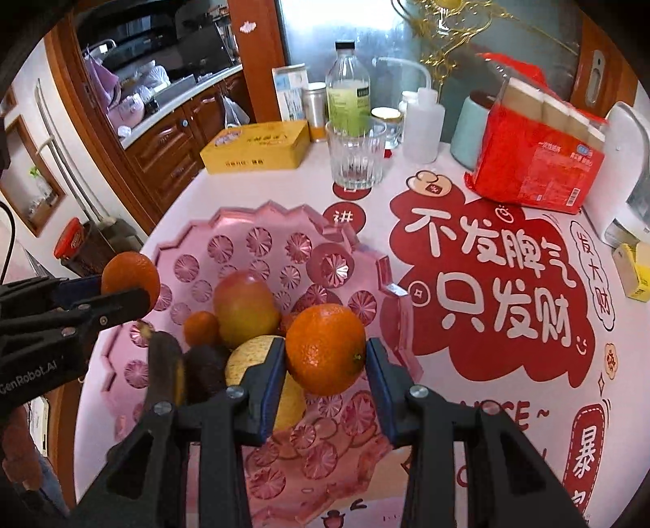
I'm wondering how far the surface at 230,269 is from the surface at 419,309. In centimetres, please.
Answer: Approximately 20 cm.
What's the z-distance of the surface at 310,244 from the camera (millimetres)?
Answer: Approximately 225 mm.
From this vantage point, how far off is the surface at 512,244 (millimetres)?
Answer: Approximately 268 mm.
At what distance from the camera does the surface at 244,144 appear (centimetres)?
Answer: Approximately 35 cm.
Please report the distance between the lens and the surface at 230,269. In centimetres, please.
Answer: Approximately 25 cm.
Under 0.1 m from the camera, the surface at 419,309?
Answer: Nope.
